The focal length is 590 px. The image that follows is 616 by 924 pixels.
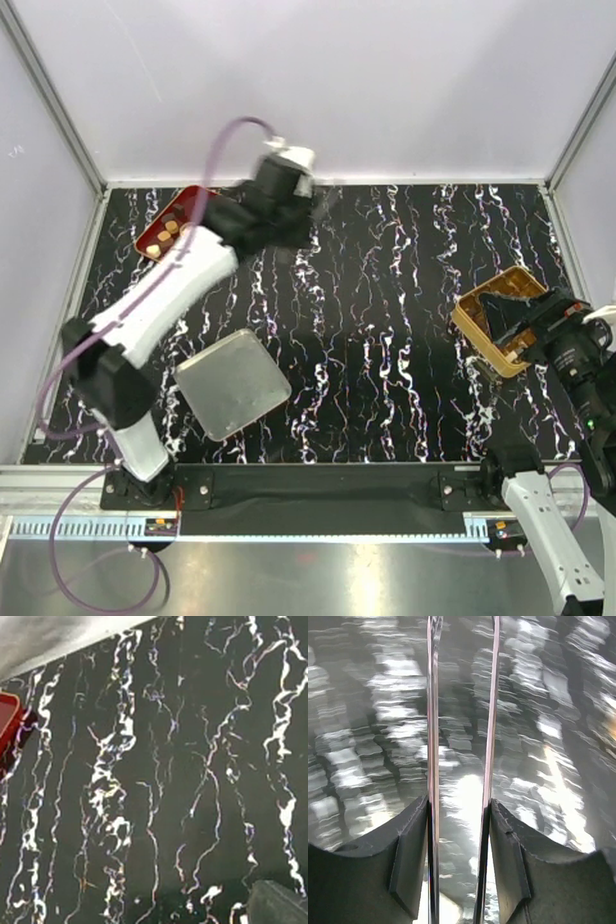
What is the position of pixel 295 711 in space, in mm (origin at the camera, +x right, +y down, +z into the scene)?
(141, -57, 623)

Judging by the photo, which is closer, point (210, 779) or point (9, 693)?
point (210, 779)

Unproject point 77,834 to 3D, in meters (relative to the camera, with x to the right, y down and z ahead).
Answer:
(-0.090, 0.075, 0.684)

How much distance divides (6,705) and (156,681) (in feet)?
0.864

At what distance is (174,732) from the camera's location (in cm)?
69.4

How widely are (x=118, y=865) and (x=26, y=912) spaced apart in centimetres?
12.8

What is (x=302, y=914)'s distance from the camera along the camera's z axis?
11.6cm

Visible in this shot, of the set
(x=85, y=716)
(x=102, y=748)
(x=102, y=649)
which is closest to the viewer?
(x=102, y=748)

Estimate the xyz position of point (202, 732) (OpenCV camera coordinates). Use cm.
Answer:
(5.2, -4.0, 67.0)

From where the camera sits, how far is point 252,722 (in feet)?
2.110

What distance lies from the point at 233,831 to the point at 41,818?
0.263m

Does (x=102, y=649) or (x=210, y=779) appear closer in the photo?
(x=210, y=779)

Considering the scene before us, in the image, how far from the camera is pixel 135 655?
31.75 inches

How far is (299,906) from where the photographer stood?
12.1cm

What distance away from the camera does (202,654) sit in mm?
739

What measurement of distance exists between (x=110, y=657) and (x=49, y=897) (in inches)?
13.86

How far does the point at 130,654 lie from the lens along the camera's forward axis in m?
0.812

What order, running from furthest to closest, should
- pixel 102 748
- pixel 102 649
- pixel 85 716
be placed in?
pixel 102 649, pixel 85 716, pixel 102 748

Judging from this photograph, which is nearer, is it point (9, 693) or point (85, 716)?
point (85, 716)

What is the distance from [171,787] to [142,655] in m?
0.226

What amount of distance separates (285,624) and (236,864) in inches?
11.51

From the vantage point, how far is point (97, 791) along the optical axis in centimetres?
70.6

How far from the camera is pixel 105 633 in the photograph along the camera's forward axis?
865 mm
